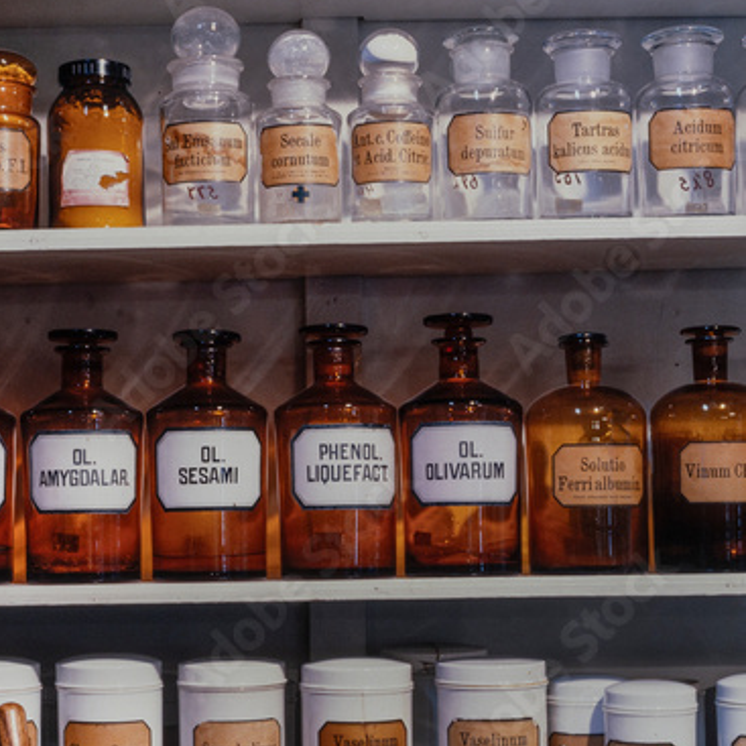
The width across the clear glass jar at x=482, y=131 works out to 0.3 ft.
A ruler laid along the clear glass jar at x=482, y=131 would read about 0.5 ft.
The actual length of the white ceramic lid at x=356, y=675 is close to 0.3 ft.
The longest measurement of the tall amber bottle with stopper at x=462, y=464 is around 0.7 ft.
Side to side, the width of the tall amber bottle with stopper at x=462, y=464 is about 0.3 ft.
